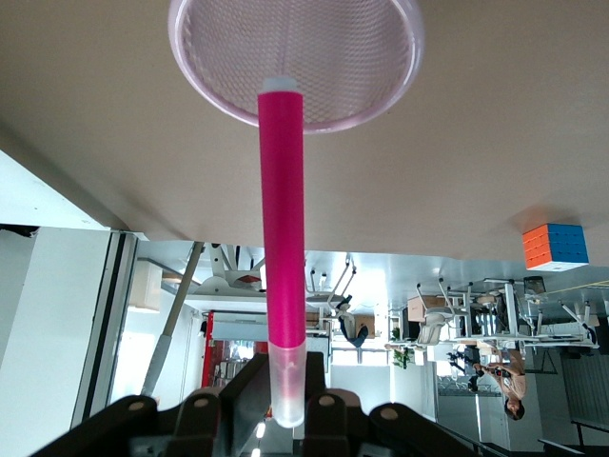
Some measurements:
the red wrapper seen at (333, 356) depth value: Can't see any red wrapper
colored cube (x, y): (554, 248)
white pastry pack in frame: NO
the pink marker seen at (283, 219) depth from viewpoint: 12.7 cm
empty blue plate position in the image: Not in frame
